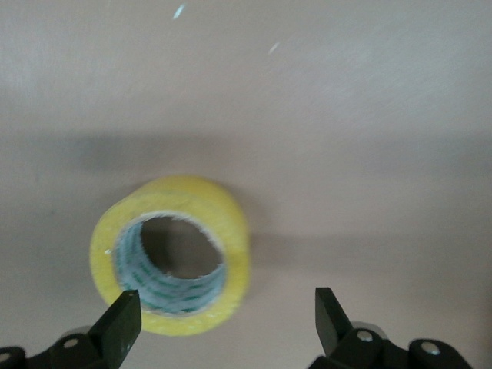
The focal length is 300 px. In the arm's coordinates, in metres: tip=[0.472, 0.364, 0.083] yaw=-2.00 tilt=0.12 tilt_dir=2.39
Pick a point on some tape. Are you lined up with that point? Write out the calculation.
Tape: pixel (180, 307)
Going straight down, the gripper lands at: (232, 263)
Gap right in the image ≈ -0.041 m
Gap up in the image ≈ -0.041 m
Image right, in the arm's axes = (cos(yaw), sin(yaw)) = (cos(-2.00), sin(-2.00)) = (-0.416, -0.909)
Image up, in the arm's axes = (-sin(yaw), cos(yaw)) = (0.909, -0.416)
Move = gap right × image right + gap up × image up = -0.041 × (-0.416, -0.909) + (-0.041) × (0.909, -0.416) = (-0.020, 0.054) m
Goal = tip + move = (0.472, 0.364) + (-0.020, 0.054) = (0.452, 0.418) m
Distance to move = √((-0.020)² + 0.054²) = 0.058 m
Lined up (within 0.02 m)? 0.058 ≥ 0.02, so no
